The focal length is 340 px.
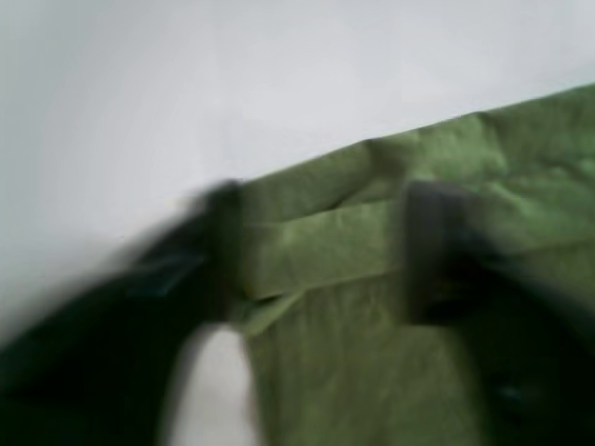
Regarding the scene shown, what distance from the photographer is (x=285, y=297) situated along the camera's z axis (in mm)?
195

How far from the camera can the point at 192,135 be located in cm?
24.4

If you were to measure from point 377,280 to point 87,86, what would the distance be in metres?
0.27

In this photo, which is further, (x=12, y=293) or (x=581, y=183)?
(x=12, y=293)

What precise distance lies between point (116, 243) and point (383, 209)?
18.2 cm

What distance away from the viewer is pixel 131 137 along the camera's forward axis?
0.846 feet

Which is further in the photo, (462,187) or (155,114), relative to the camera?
(155,114)

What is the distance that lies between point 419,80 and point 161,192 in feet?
0.61

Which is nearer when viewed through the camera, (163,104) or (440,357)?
(440,357)

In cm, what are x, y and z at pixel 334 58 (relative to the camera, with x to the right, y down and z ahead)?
(2.5, -11.1, 22.7)

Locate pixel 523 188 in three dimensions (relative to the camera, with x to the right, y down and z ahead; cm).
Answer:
(12.7, -2.0, 17.8)

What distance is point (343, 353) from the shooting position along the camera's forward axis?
187 millimetres

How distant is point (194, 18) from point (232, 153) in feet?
0.39

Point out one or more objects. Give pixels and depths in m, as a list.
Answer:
- T-shirt (576, 199): 0.163 m

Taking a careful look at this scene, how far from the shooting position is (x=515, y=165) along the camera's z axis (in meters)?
0.19

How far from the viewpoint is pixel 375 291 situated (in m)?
0.19

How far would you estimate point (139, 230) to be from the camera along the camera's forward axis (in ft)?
0.79

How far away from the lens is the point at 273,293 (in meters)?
0.19
